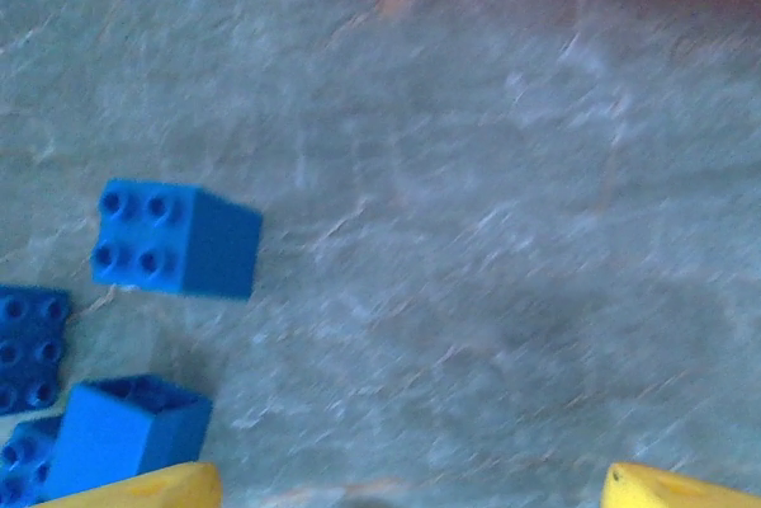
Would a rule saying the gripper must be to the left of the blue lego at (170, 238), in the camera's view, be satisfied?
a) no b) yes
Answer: a)
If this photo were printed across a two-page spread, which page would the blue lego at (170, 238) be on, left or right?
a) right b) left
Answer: b)
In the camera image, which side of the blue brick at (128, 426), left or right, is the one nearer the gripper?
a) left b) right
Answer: b)
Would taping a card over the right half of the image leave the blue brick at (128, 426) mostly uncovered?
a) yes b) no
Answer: a)
